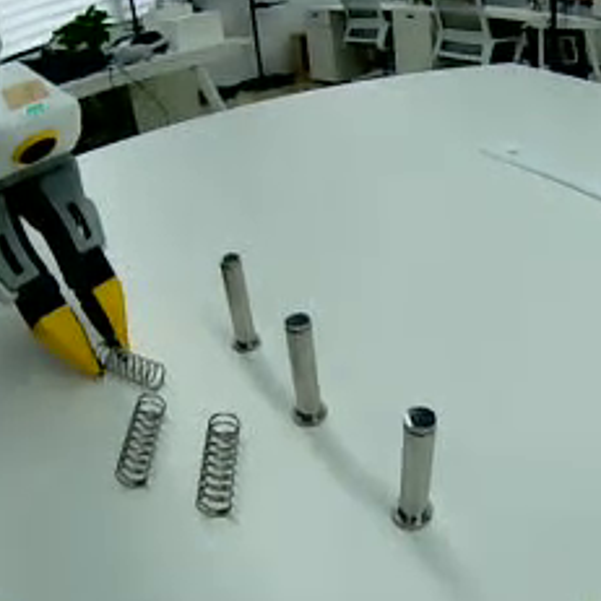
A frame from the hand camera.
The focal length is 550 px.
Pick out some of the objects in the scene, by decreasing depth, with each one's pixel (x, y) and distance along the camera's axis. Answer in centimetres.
- white desk: [196, 63], 205.1 cm
- silver metal cylinder: [232, 271], 29.1 cm
- silver metal cylinder: [310, 409], 26.6 cm
- silver metal cylinder: [420, 422], 18.6 cm

